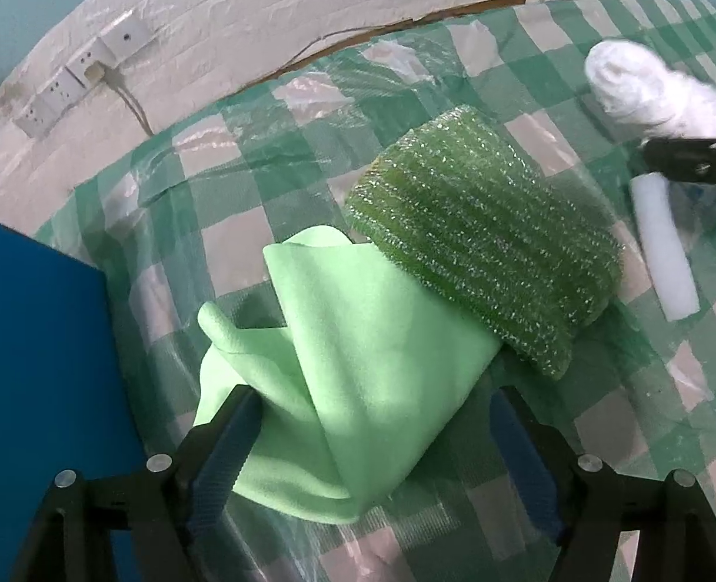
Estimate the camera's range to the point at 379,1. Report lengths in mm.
557 millimeters.
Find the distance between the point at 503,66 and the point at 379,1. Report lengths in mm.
615 millimeters.
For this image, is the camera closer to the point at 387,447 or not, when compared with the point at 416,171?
Yes.
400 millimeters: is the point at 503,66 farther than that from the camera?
No.
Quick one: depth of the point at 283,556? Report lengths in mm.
106 millimeters.
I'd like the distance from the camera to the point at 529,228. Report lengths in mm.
126 millimeters.
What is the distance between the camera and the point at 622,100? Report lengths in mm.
103 millimeters.
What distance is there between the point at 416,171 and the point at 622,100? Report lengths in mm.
96 millimeters.
